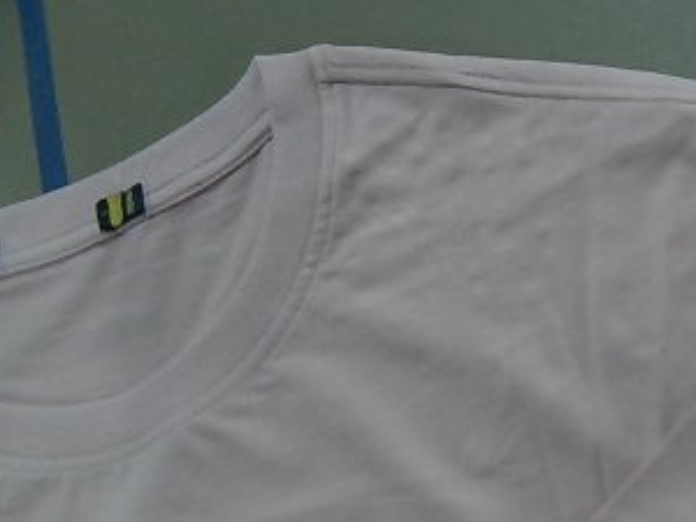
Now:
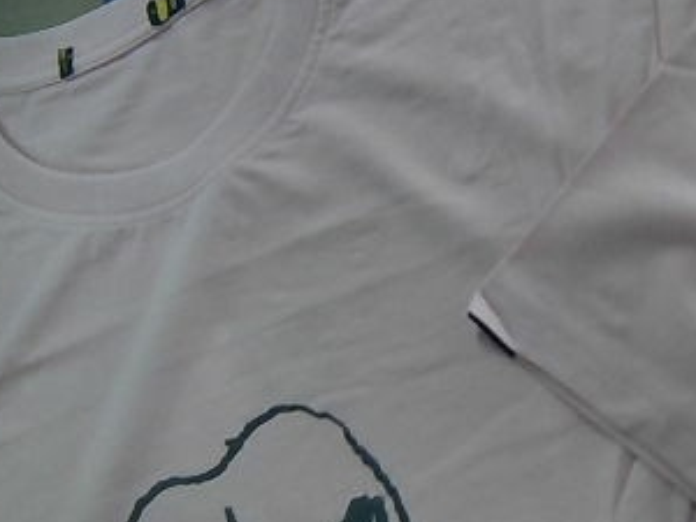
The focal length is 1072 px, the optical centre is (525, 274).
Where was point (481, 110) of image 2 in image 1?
[504, 390]
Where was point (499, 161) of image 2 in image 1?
[525, 457]
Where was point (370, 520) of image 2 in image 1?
out of view
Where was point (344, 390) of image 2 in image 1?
out of view
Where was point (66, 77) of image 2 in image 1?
out of view
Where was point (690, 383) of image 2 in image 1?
out of view
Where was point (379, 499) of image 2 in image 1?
out of view
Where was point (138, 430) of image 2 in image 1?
out of view
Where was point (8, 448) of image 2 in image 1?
out of view
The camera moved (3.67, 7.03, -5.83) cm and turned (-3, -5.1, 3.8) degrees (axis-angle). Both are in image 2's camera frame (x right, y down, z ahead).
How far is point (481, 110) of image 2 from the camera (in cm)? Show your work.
Same point in image 1: (504, 390)
Lens distortion: small
Without the rotation = (504, 390) rotated by (3, 5.1, -3.8) degrees = (605, 332)
Parallax in y = 332 − 110 = 222 px
Pixels from centre = 332 − 274 = 58 px
Depth = (focal length × move down − pixels from centre × move ahead) / parallax = (1072 × 7.03 − 58 × (-5.83)) / 222 = (7536.16 − (-338.14)) / 222 = 7874.3 / 222 = 35.5 cm
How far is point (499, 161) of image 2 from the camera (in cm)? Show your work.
Same point in image 1: (525, 457)
Lens distortion: small
Without the rotation = (525, 457) rotated by (3, 5.1, -3.8) degrees = (631, 397)
Parallax in y = 397 − 161 = 236 px
Pixels from centre = 397 − 274 = 123 px
Depth = (focal length × move down − pixels from centre × move ahead) / parallax = (1072 × 7.03 − 123 × (-5.83)) / 236 = (7536.16 − (-717.09)) / 236 = 8253.25 / 236 = 35.0 cm
